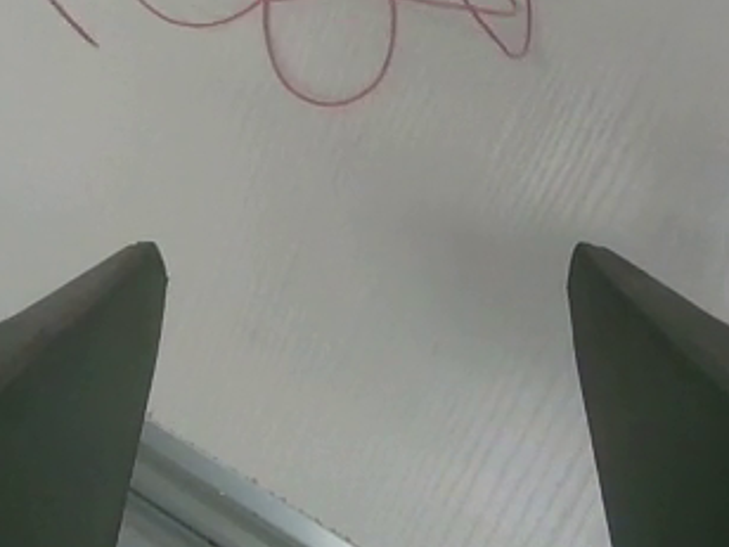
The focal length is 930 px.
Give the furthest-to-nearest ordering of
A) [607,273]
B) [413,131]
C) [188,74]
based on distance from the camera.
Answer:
[188,74], [413,131], [607,273]

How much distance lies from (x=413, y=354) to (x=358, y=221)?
0.05 metres

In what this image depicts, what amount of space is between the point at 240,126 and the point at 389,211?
6.1cm

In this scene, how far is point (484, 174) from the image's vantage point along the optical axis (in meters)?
0.29

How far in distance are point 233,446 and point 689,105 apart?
188 millimetres

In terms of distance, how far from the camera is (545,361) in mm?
293

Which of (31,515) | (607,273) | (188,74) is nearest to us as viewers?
(31,515)

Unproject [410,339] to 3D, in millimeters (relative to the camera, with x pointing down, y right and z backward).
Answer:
(20, 16, -305)

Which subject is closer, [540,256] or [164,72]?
[540,256]

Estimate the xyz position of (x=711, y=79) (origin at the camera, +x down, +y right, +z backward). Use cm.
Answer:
(-5.8, 10.4, -27.0)

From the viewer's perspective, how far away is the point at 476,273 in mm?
297

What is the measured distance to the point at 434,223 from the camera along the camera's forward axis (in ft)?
0.98

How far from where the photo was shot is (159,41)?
0.32m

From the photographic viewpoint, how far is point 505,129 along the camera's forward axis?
290 millimetres

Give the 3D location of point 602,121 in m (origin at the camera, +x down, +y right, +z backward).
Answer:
(-0.047, 0.074, -0.281)

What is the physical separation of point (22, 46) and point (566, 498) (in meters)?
0.25

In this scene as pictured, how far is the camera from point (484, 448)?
301mm

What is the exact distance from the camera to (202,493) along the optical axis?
1.094 ft

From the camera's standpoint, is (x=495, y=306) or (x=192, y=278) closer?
(x=495, y=306)

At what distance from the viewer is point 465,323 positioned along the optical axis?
299mm

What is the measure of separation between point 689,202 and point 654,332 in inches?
7.17

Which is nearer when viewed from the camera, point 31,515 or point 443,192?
point 31,515

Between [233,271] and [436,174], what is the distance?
3.12 inches
